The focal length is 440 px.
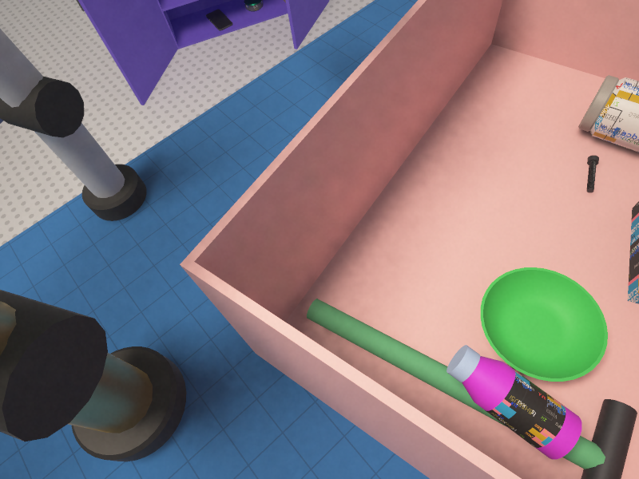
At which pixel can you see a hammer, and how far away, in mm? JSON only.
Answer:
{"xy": [584, 455], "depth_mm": 379}

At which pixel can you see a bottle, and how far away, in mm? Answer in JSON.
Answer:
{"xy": [517, 402], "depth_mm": 355}

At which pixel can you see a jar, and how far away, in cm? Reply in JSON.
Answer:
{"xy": [615, 112], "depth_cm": 52.0}

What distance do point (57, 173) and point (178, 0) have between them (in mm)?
869

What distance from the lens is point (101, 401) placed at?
0.361 meters

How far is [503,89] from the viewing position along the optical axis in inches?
25.16

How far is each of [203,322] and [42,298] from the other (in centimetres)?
21.8

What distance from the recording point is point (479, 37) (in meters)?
0.617

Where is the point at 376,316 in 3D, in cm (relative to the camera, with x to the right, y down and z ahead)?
(6.4, 8.6, 48.7)

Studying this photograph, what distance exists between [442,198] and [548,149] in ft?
0.528

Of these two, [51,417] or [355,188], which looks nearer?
[51,417]

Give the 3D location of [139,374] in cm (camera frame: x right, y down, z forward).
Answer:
(-17.6, 13.2, 42.6)

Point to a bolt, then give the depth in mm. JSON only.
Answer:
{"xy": [592, 172], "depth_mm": 540}

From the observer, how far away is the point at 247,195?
0.318 meters

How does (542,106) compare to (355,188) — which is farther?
(542,106)

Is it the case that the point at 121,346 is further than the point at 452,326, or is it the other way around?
the point at 121,346

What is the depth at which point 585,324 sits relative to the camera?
44.3cm

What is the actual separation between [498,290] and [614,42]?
0.399 m

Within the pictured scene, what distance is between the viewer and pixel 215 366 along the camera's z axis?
0.481 m

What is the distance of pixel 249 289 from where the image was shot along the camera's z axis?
0.383 metres

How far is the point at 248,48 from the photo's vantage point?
1.909 metres
